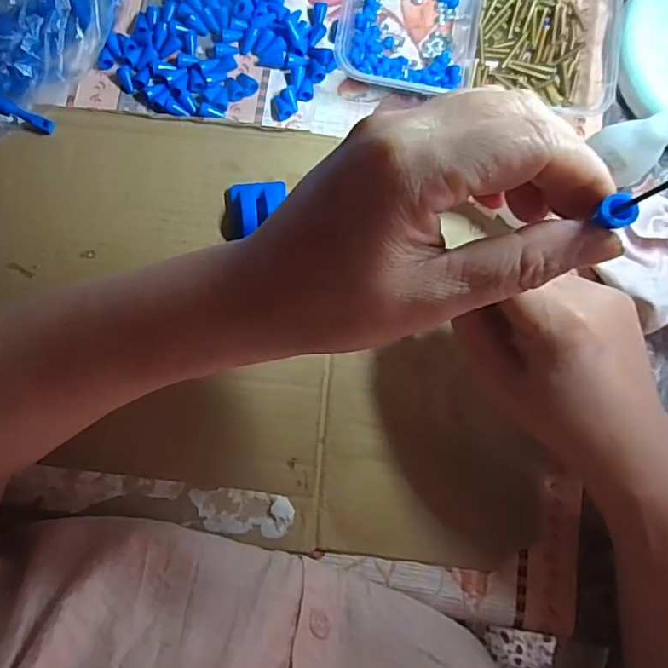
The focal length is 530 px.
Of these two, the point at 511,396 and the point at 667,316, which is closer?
the point at 511,396

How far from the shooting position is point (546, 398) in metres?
0.264

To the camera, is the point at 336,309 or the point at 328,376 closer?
the point at 336,309

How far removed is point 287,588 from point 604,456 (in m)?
0.155

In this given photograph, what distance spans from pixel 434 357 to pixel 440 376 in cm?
1.2

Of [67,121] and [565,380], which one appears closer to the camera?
[565,380]

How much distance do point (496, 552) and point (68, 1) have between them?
40.9cm

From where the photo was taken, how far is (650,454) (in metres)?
0.265

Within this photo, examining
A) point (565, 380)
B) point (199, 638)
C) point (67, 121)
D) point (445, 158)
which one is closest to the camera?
point (445, 158)

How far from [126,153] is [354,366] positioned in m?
0.195

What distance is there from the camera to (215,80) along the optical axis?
32.7 centimetres

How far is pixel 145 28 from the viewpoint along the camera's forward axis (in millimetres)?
319

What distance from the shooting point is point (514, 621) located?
340 mm

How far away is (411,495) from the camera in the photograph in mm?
332

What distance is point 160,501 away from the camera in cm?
30.4

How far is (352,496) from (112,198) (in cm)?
23.0

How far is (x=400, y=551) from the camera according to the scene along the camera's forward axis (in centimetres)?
33.0

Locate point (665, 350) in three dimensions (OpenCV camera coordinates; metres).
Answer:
(0.187, 0.006, 0.361)

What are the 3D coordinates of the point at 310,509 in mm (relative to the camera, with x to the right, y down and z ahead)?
(-18, 99, 322)

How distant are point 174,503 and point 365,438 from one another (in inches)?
4.61

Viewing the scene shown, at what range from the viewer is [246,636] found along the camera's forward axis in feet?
0.764

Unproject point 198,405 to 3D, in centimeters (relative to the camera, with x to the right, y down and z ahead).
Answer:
(-8.3, 4.1, 31.4)

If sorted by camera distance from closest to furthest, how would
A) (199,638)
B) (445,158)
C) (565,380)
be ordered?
(445,158)
(199,638)
(565,380)
